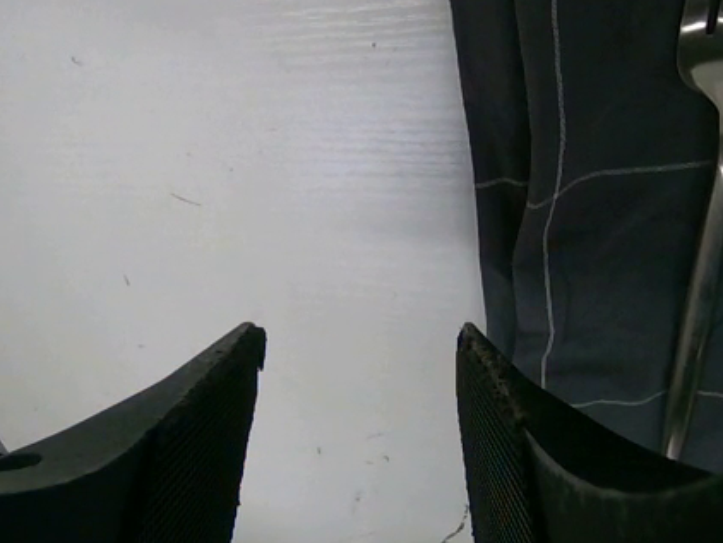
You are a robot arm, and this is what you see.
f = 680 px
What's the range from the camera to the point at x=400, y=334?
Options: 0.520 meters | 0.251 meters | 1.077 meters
0.251 meters
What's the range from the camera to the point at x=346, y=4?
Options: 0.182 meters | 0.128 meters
0.182 meters
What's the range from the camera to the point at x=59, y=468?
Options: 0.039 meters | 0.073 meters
0.073 meters
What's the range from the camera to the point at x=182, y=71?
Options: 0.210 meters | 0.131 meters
0.210 meters
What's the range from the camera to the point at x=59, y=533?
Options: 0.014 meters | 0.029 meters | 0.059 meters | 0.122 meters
0.059 meters
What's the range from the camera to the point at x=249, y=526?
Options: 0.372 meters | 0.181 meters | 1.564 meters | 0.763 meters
0.372 meters
